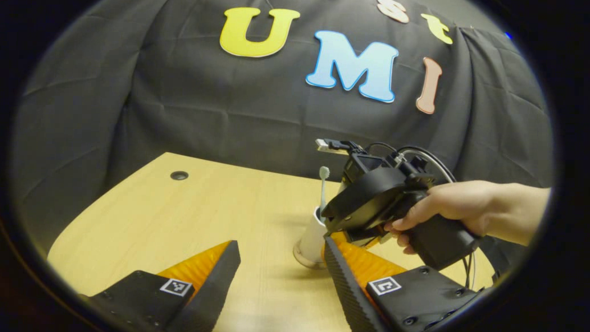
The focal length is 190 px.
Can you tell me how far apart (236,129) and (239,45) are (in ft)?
1.454

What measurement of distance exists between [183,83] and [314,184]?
772 mm

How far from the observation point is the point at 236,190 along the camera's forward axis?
1.799 feet

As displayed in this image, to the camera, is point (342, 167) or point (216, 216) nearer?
point (216, 216)

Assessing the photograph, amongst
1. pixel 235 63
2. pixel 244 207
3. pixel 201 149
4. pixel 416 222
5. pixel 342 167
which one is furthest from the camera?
pixel 342 167

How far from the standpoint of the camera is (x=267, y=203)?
0.523 metres

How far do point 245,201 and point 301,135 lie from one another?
0.423 metres

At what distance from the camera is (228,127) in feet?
2.412

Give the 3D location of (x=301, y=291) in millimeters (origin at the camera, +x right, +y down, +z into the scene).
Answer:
(18, 266, 264)

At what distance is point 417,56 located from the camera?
2.065ft

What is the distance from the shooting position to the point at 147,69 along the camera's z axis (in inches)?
21.92

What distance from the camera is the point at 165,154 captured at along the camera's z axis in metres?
0.632

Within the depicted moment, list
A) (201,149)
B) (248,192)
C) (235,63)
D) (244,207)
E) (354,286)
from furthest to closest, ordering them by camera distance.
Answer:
(201,149), (235,63), (248,192), (244,207), (354,286)

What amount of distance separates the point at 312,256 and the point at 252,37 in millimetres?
913

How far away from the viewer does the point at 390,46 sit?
61.8cm

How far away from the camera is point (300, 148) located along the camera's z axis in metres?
0.805

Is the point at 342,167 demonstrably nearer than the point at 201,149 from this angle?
No

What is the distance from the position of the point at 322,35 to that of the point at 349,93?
331mm

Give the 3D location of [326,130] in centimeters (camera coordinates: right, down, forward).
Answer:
(14.0, -17.7, 78.1)

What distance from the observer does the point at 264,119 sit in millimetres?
741

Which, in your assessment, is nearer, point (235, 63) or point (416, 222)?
point (416, 222)

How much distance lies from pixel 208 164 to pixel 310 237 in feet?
1.717

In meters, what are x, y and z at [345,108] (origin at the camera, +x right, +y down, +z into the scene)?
(0.227, -0.286, 0.746)
